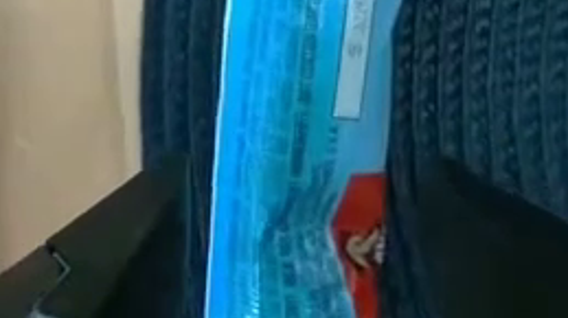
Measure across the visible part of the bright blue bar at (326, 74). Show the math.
Real size ≈ 3.0 cm
Edges: (222, 65), (390, 80)
Size in pixels = √((390 − 222)² + (80 − 65)²) = 169 px
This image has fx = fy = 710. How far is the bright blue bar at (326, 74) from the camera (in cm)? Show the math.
Depth = focal length × real size ÷ size in pixels = 710 × 3.0 ÷ 169 = 12.6 cm
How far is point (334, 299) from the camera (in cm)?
12.1
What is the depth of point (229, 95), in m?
0.124
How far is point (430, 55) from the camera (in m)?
0.140
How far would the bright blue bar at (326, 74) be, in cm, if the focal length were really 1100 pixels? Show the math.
Depth = focal length × real size ÷ size in pixels = 1100 × 3.0 ÷ 169 = 19.5 cm
